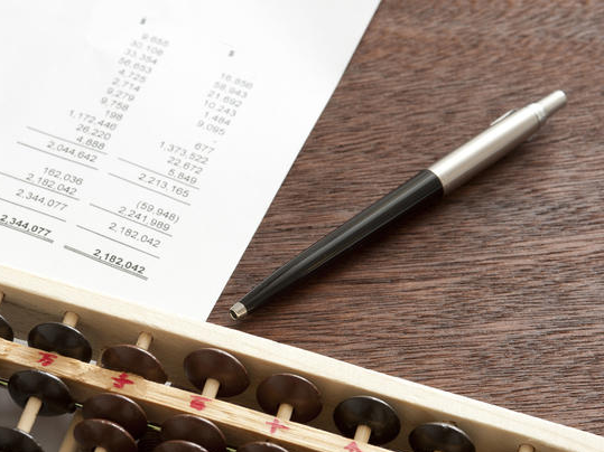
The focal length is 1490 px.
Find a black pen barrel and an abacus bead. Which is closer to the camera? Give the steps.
Black pen barrel: pixel (347, 236), depth: about 46.9 cm
Abacus bead: pixel (290, 396), depth: about 41.6 cm
Comparison: 41.6 < 46.9
Closer to the camera: abacus bead
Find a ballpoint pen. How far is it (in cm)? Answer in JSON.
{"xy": [409, 195], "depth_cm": 47.5}
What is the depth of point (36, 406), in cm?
42.0
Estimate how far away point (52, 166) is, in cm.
48.2
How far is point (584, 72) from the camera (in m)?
0.509
